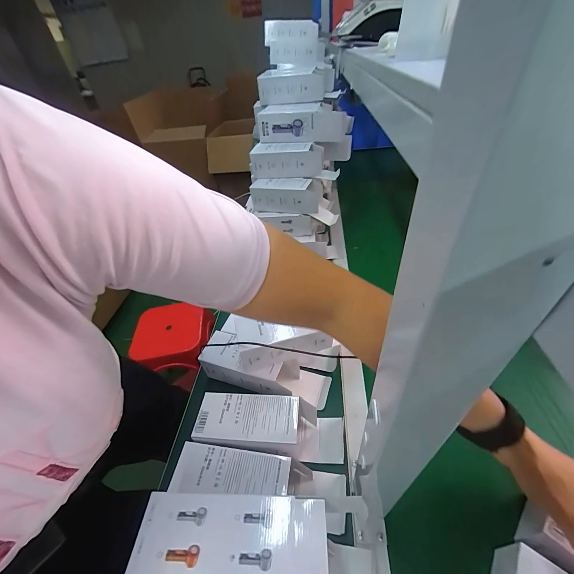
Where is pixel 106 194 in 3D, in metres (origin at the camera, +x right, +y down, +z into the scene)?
(-0.102, -0.052, 0.154)

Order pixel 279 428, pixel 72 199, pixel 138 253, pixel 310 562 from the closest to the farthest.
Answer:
pixel 72 199, pixel 138 253, pixel 310 562, pixel 279 428

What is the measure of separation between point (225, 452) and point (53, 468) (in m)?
0.240

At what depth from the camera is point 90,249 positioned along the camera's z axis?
159 millimetres

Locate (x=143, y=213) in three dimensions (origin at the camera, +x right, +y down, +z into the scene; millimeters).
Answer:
(-86, -44, 164)

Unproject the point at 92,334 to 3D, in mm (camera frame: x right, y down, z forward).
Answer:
(-153, 37, 215)

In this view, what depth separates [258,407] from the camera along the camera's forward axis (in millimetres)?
439

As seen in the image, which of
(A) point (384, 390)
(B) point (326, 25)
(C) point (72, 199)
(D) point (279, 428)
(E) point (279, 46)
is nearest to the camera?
(C) point (72, 199)

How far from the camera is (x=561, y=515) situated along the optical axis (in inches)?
10.19

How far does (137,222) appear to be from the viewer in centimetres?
16.4

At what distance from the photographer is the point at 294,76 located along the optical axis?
0.776 meters

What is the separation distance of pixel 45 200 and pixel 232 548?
0.333 m

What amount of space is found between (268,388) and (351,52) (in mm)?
835

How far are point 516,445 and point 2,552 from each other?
414mm

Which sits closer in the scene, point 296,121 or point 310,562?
point 310,562

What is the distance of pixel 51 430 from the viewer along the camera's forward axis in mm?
185

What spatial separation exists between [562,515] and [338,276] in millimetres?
310

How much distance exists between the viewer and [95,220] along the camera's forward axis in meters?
0.153

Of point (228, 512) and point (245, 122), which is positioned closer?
point (228, 512)

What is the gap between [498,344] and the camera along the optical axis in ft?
0.354

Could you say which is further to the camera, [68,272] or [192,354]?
[192,354]

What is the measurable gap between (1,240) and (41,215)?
0.073 feet

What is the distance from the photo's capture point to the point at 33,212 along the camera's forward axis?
139 mm
